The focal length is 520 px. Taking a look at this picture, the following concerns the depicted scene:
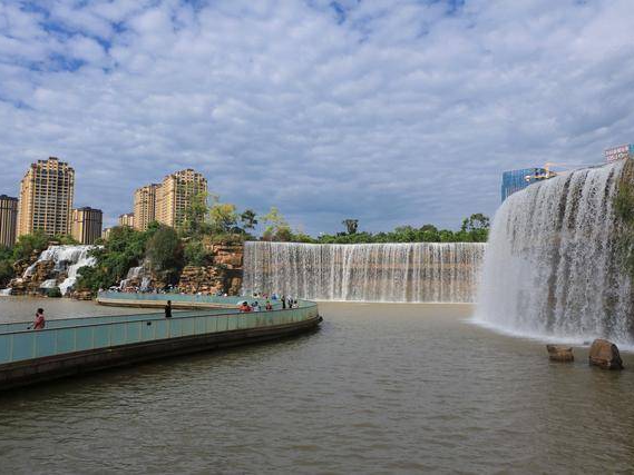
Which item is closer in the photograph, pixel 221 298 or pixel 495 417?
pixel 495 417

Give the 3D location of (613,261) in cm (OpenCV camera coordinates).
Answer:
(1319, 110, 2309)

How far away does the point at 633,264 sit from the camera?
18951 millimetres

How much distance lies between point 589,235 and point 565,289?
3.00 meters

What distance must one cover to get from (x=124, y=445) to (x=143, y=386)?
5.00 meters

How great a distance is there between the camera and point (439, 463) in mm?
8822

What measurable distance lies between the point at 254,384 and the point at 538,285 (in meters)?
18.7

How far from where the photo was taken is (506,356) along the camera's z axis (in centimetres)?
1915

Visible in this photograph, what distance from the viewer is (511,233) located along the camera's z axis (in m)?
31.6

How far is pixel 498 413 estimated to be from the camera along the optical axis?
11731 millimetres

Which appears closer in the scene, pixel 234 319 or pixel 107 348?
pixel 107 348

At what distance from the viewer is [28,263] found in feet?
243

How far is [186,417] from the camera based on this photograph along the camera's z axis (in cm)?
1132

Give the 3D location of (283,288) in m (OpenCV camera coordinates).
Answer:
(-4.01, 6.14, 62.03)

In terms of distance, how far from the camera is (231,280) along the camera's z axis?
6052 centimetres

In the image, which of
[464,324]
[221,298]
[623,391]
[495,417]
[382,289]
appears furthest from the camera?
[382,289]

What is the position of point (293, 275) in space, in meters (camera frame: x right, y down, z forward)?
(-2.82, 4.57, 62.37)

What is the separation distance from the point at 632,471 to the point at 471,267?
50.9 metres

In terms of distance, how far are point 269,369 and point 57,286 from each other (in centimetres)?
5726

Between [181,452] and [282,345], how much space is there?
1322 cm

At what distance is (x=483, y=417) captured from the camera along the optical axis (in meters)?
11.4

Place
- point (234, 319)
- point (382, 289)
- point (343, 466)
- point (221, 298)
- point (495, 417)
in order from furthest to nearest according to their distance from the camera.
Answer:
1. point (382, 289)
2. point (221, 298)
3. point (234, 319)
4. point (495, 417)
5. point (343, 466)

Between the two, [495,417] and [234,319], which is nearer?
[495,417]
